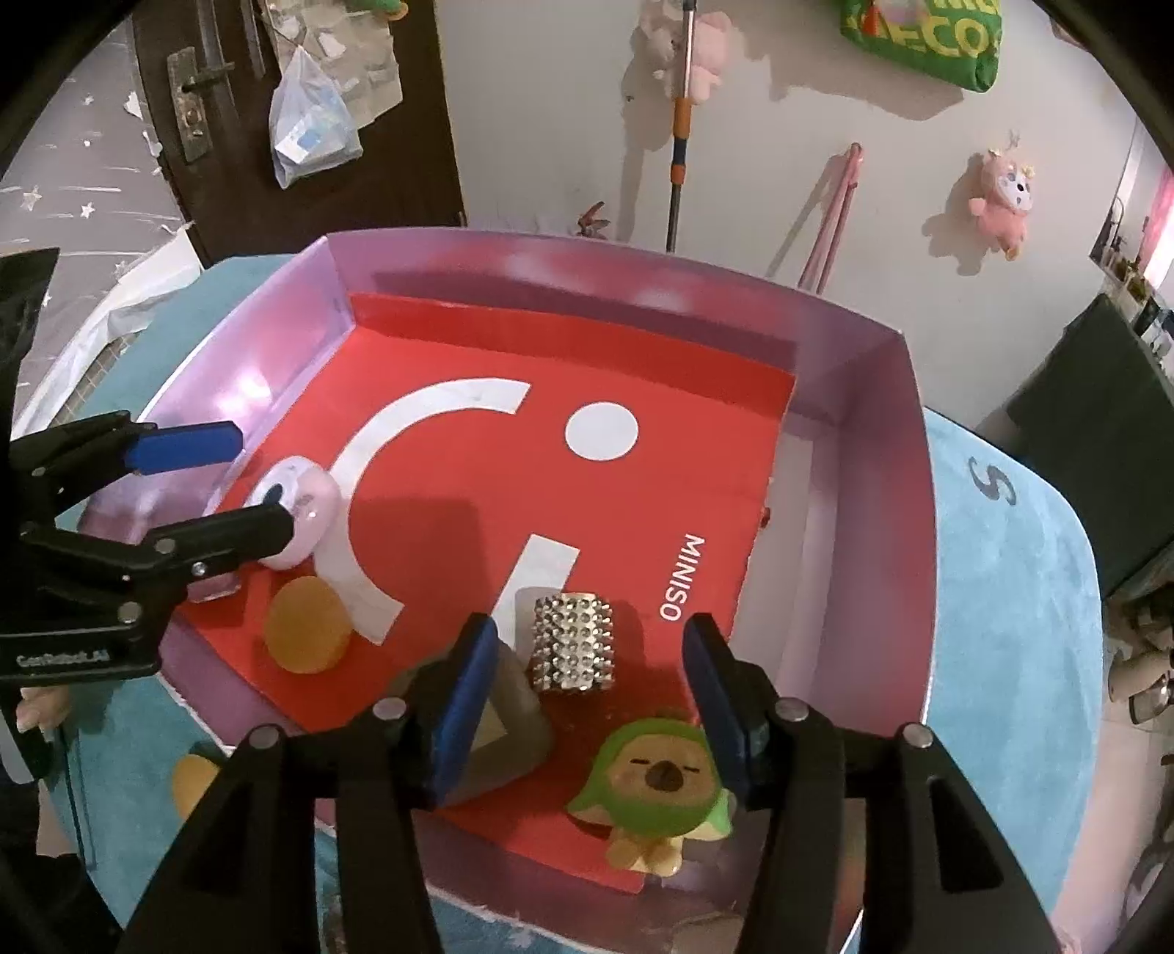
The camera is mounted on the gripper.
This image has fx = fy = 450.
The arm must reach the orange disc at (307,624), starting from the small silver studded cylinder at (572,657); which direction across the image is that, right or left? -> Left
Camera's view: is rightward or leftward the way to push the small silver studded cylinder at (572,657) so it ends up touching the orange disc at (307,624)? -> Leftward
